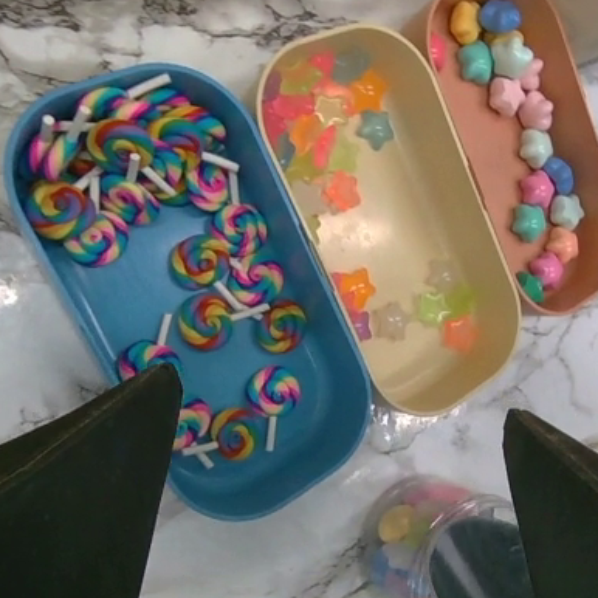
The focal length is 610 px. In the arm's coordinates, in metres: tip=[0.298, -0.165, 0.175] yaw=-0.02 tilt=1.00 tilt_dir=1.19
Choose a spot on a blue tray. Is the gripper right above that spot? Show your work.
Blue tray: at (118, 301)
Going straight down, the gripper lands at: (192, 398)
Error right in the image: about -0.033 m
Error up in the image: about 0.044 m
Image right, in the arm's axes = (cos(yaw), sin(yaw)) = (cos(-0.02), sin(-0.02)) = (1.000, -0.020)
Image up, in the arm's axes = (-sin(yaw), cos(yaw)) = (0.020, 1.000)
Move = error right * image right + error up * image up = -0.033 * (1.000, -0.020) + 0.044 * (0.020, 1.000) = (-0.032, 0.045) m
New position = tip + move = (0.298, -0.165) + (-0.032, 0.045) = (0.266, -0.120) m
Distance to move = sqrt((-0.032)^2 + 0.045^2) = 0.055 m
Lined up (within 0.02 m)? 0.055 >= 0.02, so no
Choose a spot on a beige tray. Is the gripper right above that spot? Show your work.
Beige tray: at (422, 214)
Going straight down, the gripper lands at: (192, 398)
Error right in the image: about 0.128 m
Error up in the image: about 0.101 m
Image right, in the arm's axes = (cos(yaw), sin(yaw)) = (cos(-0.02), sin(-0.02)) = (1.000, -0.020)
Image up, in the arm's axes = (-sin(yaw), cos(yaw)) = (0.020, 1.000)
Move = error right * image right + error up * image up = 0.128 * (1.000, -0.020) + 0.101 * (0.020, 1.000) = (0.130, 0.098) m
New position = tip + move = (0.298, -0.165) + (0.130, 0.098) = (0.428, -0.067) m
Distance to move = sqrt(0.130^2 + 0.098^2) = 0.163 m
Lined up (within 0.02 m)? 0.163 >= 0.02, so no
